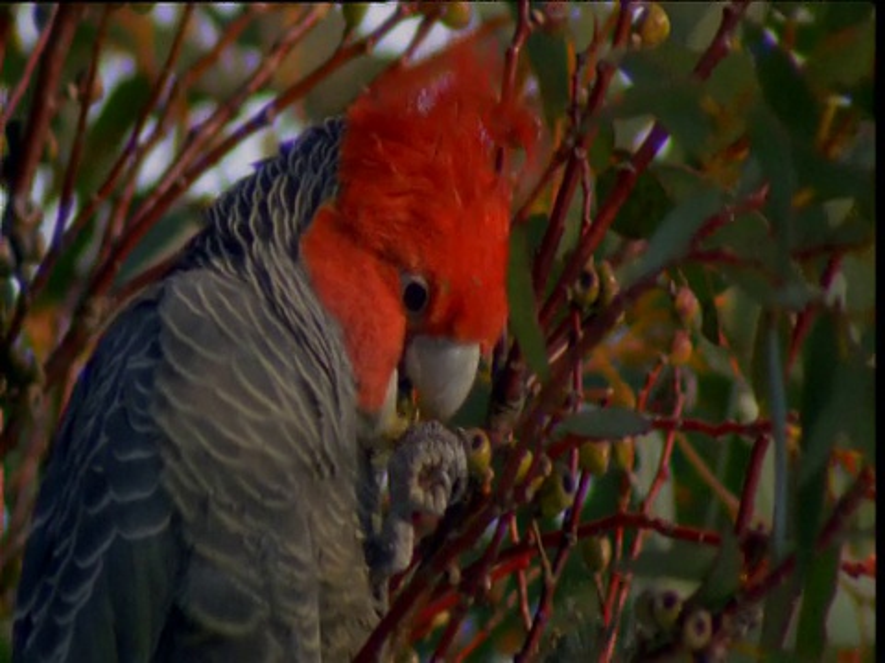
**Please work out how wide the seed pod at [585, 290] is. In inches, please. Number only.**
0.3

**Please work out how wide the dry brown seed capsule at [555, 492] is. In inches, please. Number only.**
0.3

**I need the length of the dry brown seed capsule at [555, 492]. In inches, please. Number only.**
0.5

**What's the end-to-end length of the seed pod at [585, 290]? In inches, please. Number only.**
0.5

